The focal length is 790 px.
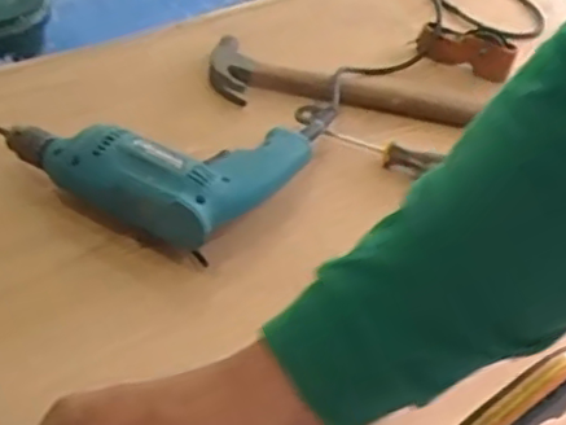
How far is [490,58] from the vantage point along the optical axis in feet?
3.02

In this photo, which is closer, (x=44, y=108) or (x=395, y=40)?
(x=44, y=108)

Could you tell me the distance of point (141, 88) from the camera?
0.82m

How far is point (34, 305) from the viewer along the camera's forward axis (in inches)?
23.54

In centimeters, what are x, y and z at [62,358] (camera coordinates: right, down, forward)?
(-15.4, 10.2, 54.5)

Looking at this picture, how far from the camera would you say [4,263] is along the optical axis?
62.5cm

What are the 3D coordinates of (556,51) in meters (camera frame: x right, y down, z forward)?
(0.115, -0.068, 0.334)

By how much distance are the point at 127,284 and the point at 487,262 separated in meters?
0.38

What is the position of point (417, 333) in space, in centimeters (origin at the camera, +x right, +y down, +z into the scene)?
(5.5, 4.9, 32.1)

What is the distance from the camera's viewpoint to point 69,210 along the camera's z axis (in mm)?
672

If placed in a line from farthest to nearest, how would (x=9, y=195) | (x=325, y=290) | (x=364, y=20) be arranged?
(x=364, y=20), (x=9, y=195), (x=325, y=290)

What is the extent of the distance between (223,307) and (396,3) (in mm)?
603

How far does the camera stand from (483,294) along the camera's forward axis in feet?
1.04

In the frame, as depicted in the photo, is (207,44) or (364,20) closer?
(207,44)

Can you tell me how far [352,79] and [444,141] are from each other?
0.422 feet

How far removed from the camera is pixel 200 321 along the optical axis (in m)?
0.60

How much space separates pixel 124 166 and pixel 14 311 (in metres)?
0.14

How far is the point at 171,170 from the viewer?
63.8 centimetres

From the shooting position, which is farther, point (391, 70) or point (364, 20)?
point (364, 20)

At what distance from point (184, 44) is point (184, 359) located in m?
0.45

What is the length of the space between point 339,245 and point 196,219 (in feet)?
0.48

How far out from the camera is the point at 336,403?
332 mm

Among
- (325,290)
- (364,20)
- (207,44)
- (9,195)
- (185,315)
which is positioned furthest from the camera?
(364,20)
